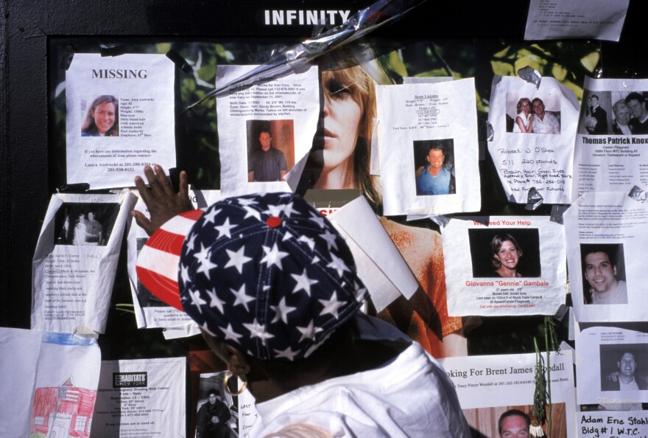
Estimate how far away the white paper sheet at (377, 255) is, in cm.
138.4
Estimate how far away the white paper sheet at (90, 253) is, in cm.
138.0
